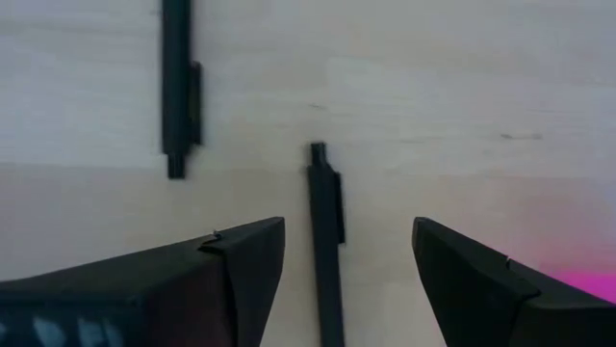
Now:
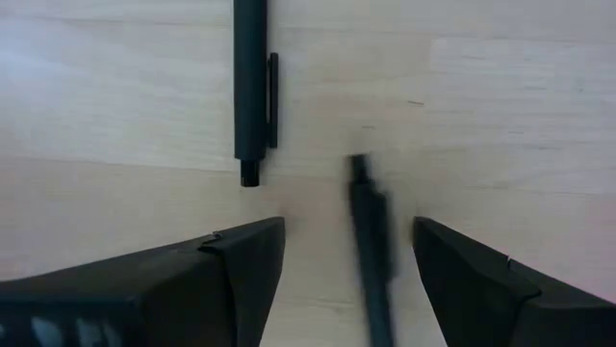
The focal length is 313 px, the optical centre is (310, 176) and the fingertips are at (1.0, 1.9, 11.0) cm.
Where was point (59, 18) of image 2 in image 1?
out of view
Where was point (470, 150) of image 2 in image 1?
[366, 144]
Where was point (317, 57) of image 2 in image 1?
[233, 68]
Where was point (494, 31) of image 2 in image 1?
[370, 54]
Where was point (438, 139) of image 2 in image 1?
[340, 135]
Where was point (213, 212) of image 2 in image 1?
[136, 206]
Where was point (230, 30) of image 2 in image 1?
[154, 40]
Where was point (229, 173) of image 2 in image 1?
[151, 170]
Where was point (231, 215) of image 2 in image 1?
[156, 208]
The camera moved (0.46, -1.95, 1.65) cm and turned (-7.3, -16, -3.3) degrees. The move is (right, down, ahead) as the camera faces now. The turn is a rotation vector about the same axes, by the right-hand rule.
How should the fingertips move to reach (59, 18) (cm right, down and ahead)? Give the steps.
Same point in image 1: out of view, so can't triangulate
Estimated depth: about 10.5 cm
Right of the camera: about -8.6 cm
Down from the camera: about -5.4 cm
Offset = (right, down, depth) - fingertips = (-8.6, -5.4, 10.5) - (1.0, 1.9, 11.0) = (-9.6, -7.3, -0.5) cm
Between the fingers? no
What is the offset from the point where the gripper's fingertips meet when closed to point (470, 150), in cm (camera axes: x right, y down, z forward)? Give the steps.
Same point in image 1: (366, 144)
Lens distortion: small
With the camera's turn undone = (366, 144) rotated by (7.3, 16, 3.3) degrees = (469, 104)
Parallax in y = 104 - 150 = -46 px
Pixels from centre = 104 - 176 = -72 px
Depth = (focal length * move down - pixels from centre * move ahead) / parallax = (313 * (-1.95) - (-72) * 1.65) / (-46) = (-610.35 - (-118.8)) / (-46) = -491.55 / (-46) = 10.7 cm
Right of the camera = (x - centre x) * depth / focal length = (470 - 310) * 10.7 / 313 = 5.5 cm
Down from the camera = (y - centre y) * depth / focal length = (150 - 176) * 10.7 / 313 = -0.9 cm
Offset = (right, down, depth) - fingertips = (5.5, -0.9, 10.7) - (1.0, 1.9, 11.0) = (4.5, -2.8, -0.3) cm
Between the fingers? no
